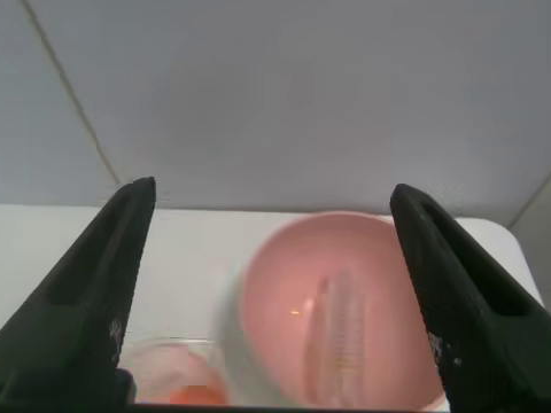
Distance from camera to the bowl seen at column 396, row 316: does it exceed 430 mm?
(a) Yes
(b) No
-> b
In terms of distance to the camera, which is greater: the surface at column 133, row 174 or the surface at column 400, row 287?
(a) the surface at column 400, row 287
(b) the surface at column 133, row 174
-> b
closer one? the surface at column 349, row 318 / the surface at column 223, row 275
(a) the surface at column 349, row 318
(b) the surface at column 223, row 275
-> a
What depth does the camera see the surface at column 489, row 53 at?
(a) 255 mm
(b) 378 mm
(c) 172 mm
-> a
